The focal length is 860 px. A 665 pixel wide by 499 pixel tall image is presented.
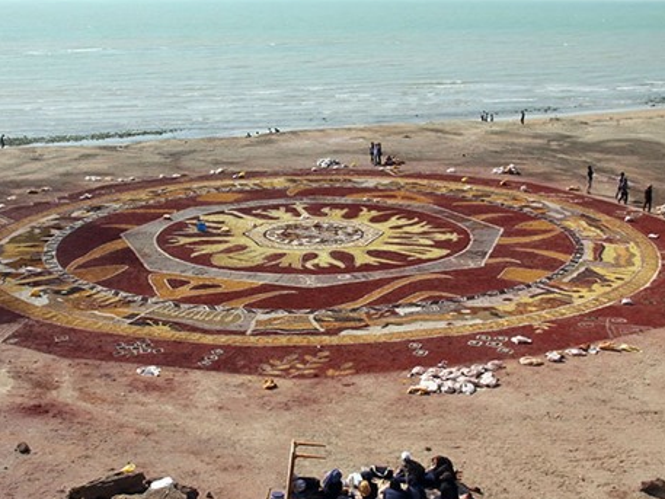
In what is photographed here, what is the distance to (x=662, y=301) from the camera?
108 ft

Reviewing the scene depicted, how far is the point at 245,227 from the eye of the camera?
42.5m

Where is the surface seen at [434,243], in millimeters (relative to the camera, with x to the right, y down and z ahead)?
(4707, -273, 39931)

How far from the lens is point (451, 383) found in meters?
25.6

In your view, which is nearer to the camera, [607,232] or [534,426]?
[534,426]

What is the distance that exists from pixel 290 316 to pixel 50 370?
338 inches

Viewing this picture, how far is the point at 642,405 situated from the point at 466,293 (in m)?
9.89

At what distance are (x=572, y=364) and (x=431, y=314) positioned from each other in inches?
226

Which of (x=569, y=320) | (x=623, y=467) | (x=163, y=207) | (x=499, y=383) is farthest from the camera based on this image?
(x=163, y=207)

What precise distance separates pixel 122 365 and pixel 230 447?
6540mm

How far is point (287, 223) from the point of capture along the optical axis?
43.1 meters

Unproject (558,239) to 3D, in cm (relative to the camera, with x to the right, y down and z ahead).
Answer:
(1058, -48, 4069)

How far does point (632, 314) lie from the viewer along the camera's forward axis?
31.4 m

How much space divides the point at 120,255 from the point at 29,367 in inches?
457

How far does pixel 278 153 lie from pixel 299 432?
150 ft

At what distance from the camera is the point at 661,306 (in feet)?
106

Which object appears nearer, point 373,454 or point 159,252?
point 373,454

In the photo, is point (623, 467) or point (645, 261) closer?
point (623, 467)

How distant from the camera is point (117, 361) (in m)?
27.6

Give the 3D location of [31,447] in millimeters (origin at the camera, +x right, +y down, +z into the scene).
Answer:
(-7794, 5120, 22140)

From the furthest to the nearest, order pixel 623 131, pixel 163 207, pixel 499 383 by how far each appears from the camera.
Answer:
pixel 623 131 > pixel 163 207 > pixel 499 383

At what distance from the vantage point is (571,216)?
44.9 m

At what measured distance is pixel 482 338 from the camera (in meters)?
29.3
